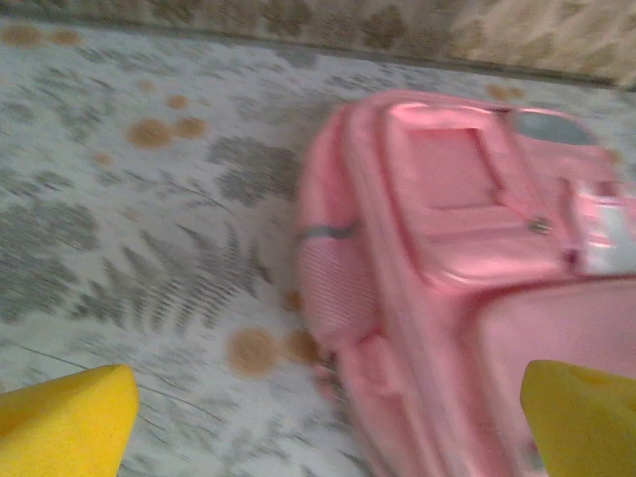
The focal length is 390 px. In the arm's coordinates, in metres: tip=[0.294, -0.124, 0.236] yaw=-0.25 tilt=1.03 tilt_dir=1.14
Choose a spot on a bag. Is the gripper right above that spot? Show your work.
Bag: pixel (467, 226)
Spot straight below the gripper: (239, 444)
Offset right in the picture: about 0.132 m
Offset up in the picture: about 0.128 m
Picture right, in the arm's axes = (cos(yaw), sin(yaw)) = (cos(-0.25), sin(-0.25)) = (0.969, -0.247)
Picture up, in the arm's axes = (-sin(yaw), cos(yaw)) = (0.247, 0.969)
Move = offset right * picture right + offset up * picture up = 0.132 * (0.969, -0.247) + 0.128 * (0.247, 0.969) = (0.160, 0.091) m
Goal = tip + move = (0.294, -0.124) + (0.160, 0.091) = (0.454, -0.033) m
Distance to move = sqrt(0.160^2 + 0.091^2) = 0.184 m
Lined up (within 0.02 m)? 0.184 >= 0.02, so no
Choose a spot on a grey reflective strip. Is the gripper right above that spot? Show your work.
Grey reflective strip: pixel (321, 231)
Spot straight below the gripper: (239, 444)
Offset right in the picture: about 0.039 m
Offset up in the picture: about 0.137 m
Picture right, in the arm's axes = (cos(yaw), sin(yaw)) = (cos(-0.25), sin(-0.25)) = (0.969, -0.247)
Picture up, in the arm's axes = (-sin(yaw), cos(yaw)) = (0.247, 0.969)
Move = offset right * picture right + offset up * picture up = 0.039 * (0.969, -0.247) + 0.137 * (0.247, 0.969) = (0.072, 0.123) m
Goal = tip + move = (0.294, -0.124) + (0.072, 0.123) = (0.366, -0.001) m
Distance to move = sqrt(0.072^2 + 0.123^2) = 0.143 m
Lined up (within 0.02 m)? 0.143 >= 0.02, so no
